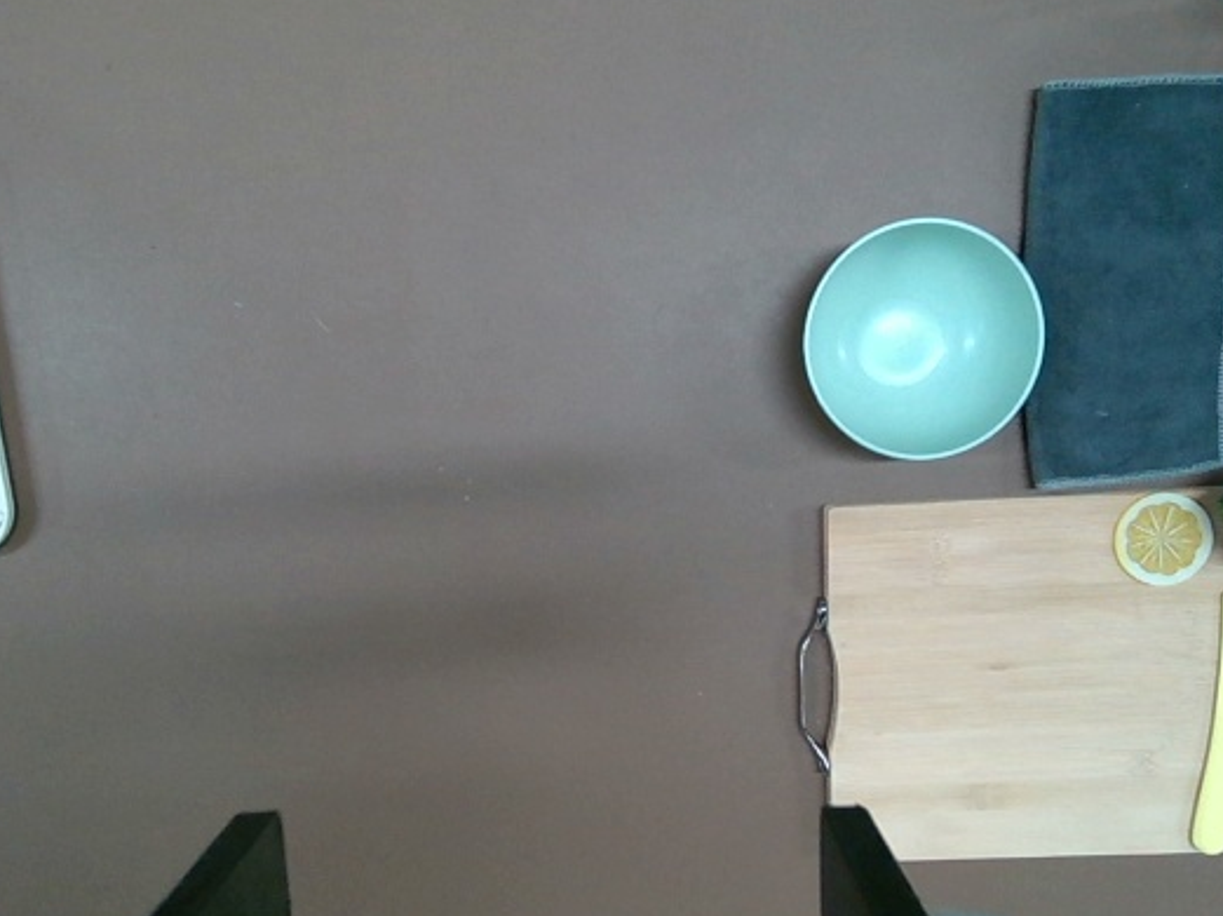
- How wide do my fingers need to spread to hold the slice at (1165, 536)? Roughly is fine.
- around 6 cm
